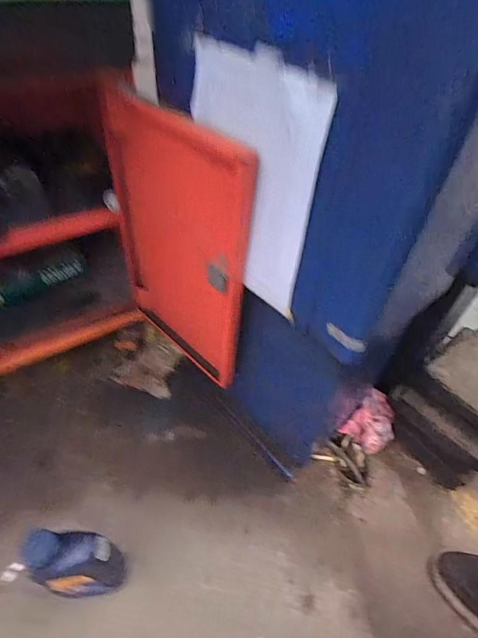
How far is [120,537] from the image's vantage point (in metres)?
0.726

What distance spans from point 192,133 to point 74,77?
21.7 centimetres

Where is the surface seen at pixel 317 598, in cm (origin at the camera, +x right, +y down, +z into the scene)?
(14.3, 50.8, 69.3)

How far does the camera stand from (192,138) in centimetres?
48.7

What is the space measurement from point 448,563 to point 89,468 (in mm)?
727

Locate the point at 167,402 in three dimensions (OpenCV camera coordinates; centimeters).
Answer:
(-17.8, 20.9, 94.9)

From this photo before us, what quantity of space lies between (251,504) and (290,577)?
0.147 m

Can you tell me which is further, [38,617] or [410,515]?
[410,515]

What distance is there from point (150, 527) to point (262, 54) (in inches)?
31.20

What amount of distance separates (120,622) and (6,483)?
36.4 centimetres

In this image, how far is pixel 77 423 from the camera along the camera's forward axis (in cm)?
89.5

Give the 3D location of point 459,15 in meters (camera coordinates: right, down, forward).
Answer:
(0.183, -0.253, 0.317)

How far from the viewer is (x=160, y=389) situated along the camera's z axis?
96.5cm

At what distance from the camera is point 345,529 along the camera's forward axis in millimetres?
778

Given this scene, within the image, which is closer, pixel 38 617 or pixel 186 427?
pixel 38 617

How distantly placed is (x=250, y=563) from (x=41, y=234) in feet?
2.330

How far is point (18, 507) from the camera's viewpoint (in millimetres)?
766

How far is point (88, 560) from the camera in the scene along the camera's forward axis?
1.815 ft

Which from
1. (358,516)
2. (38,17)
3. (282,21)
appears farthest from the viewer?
(358,516)

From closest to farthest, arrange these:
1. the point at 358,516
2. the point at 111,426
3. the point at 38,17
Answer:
the point at 38,17 → the point at 358,516 → the point at 111,426

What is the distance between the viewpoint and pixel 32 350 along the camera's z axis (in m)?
0.815

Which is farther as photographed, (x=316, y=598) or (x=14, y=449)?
(x=14, y=449)

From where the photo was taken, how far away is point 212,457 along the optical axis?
0.866m
